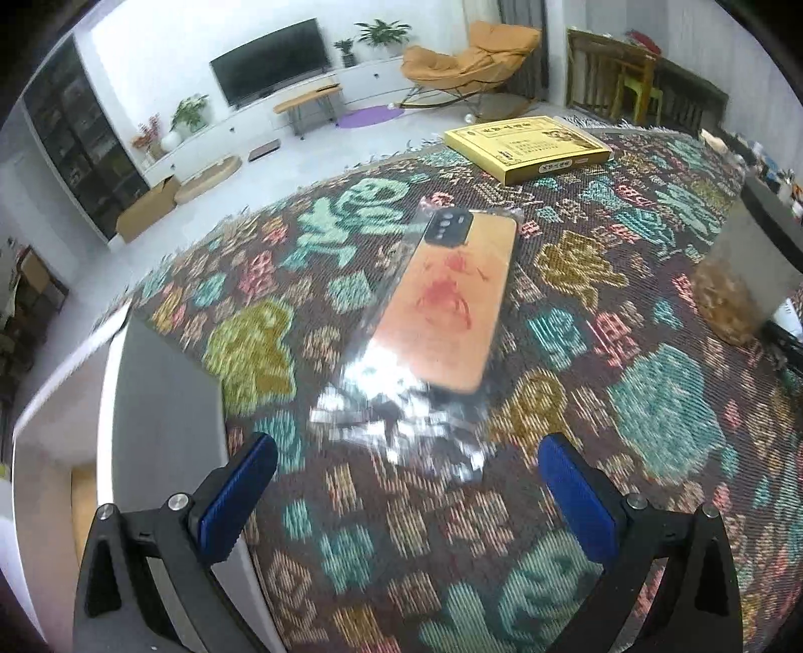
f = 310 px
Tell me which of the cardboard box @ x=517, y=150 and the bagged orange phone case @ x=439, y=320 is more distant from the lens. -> the cardboard box
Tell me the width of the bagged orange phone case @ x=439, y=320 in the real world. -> 6.9cm
